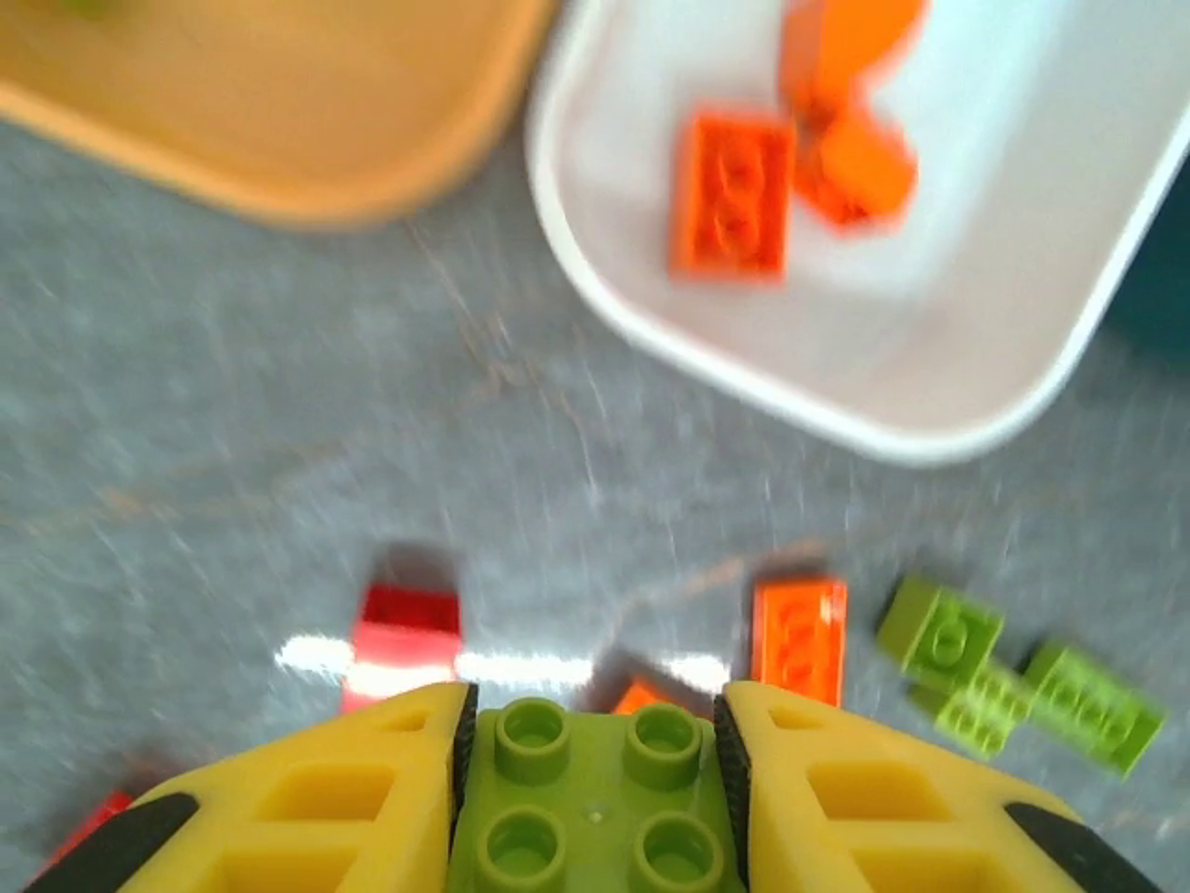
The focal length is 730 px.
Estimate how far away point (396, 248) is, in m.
0.227
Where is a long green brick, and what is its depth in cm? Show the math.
Pixel: (584, 800)
Endpoints: (465, 795), (724, 795)
Size in pixels = 724 - 465 = 259 px
Real size ≈ 2.9 cm
Distance = focal length × real size / size in pixels = 730 × 2.9 / 259 = 8.2 cm
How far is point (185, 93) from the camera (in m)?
0.206
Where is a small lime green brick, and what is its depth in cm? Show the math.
Pixel: (939, 637)
Endpoints: (889, 612), (984, 659)
Size in pixels = √((984 - 889)² + (659 - 612)²) = 106 px
Real size ≈ 3.7 cm
Distance = focal length × real size / size in pixels = 730 × 3.7 / 106 = 25.5 cm
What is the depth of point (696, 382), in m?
0.252
